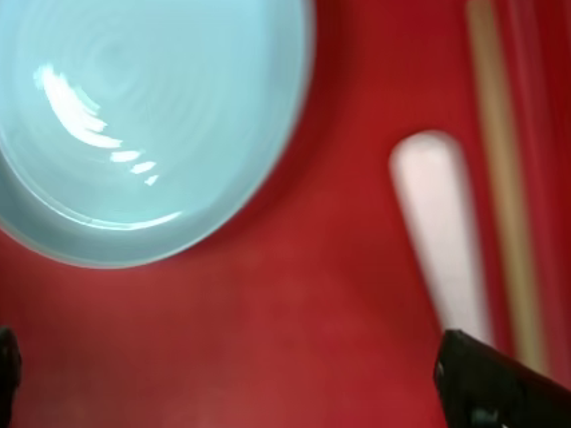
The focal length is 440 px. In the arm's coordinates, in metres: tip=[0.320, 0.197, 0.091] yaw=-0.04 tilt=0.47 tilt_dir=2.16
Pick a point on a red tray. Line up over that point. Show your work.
Red tray: at (258, 300)
Spot straight below the gripper: (292, 258)
Error right in the picture ≈ -0.015 m
Error up in the picture ≈ -0.021 m
Picture right, in the arm's axes = (cos(yaw), sin(yaw)) = (cos(-0.04), sin(-0.04)) = (0.999, -0.040)
Picture up, in the arm's axes = (-sin(yaw), cos(yaw)) = (0.040, 0.999)
Move = error right * picture right + error up * picture up = -0.015 * (0.999, -0.040) + (-0.021) * (0.040, 0.999) = (-0.016, -0.020) m
Target = tip + move = (0.320, 0.197) + (-0.016, -0.020) = (0.304, 0.177) m
Length of the move = sqrt((-0.016)^2 + (-0.020)^2) = 0.026 m
Lined up already (within 0.02 m)? 0.026 >= 0.02, so no
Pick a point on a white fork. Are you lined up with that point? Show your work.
White fork: at (444, 245)
Spot straight below the gripper: (292, 258)
Error right in the picture ≈ 0.060 m
Error up in the picture ≈ 0.009 m
Picture right, in the arm's axes = (cos(yaw), sin(yaw)) = (cos(-0.04), sin(-0.04)) = (0.999, -0.040)
Picture up, in the arm's axes = (-sin(yaw), cos(yaw)) = (0.040, 0.999)
Move = error right * picture right + error up * picture up = 0.060 * (0.999, -0.040) + 0.009 * (0.040, 0.999) = (0.060, 0.007) m
Target = tip + move = (0.320, 0.197) + (0.060, 0.007) = (0.380, 0.204) m
Length of the move = sqrt(0.060^2 + 0.007^2) = 0.060 m
Lined up (within 0.02 m)? 0.060 >= 0.02, so no
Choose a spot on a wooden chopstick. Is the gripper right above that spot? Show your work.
Wooden chopstick: at (506, 166)
Spot straight below the gripper: (292, 258)
Error right in the picture ≈ 0.080 m
Error up in the picture ≈ 0.040 m
Picture right, in the arm's axes = (cos(yaw), sin(yaw)) = (cos(-0.04), sin(-0.04)) = (0.999, -0.040)
Picture up, in the arm's axes = (-sin(yaw), cos(yaw)) = (0.040, 0.999)
Move = error right * picture right + error up * picture up = 0.080 * (0.999, -0.040) + 0.040 * (0.040, 0.999) = (0.082, 0.037) m
Target = tip + move = (0.320, 0.197) + (0.082, 0.037) = (0.402, 0.234) m
Length of the move = sqrt(0.082^2 + 0.037^2) = 0.090 m
Lined up (within 0.02 m)? 0.090 >= 0.02, so no
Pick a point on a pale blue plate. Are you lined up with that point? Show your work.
Pale blue plate: at (122, 99)
Spot straight below the gripper: (292, 258)
Error right in the picture ≈ -0.082 m
Error up in the picture ≈ 0.071 m
Picture right, in the arm's axes = (cos(yaw), sin(yaw)) = (cos(-0.04), sin(-0.04)) = (0.999, -0.040)
Picture up, in the arm's axes = (-sin(yaw), cos(yaw)) = (0.040, 0.999)
Move = error right * picture right + error up * picture up = -0.082 * (0.999, -0.040) + 0.071 * (0.040, 0.999) = (-0.079, 0.074) m
Target = tip + move = (0.320, 0.197) + (-0.079, 0.074) = (0.241, 0.271) m
Length of the move = sqrt((-0.079)^2 + 0.074^2) = 0.108 m
Lined up (within 0.02 m)? 0.108 >= 0.02, so no
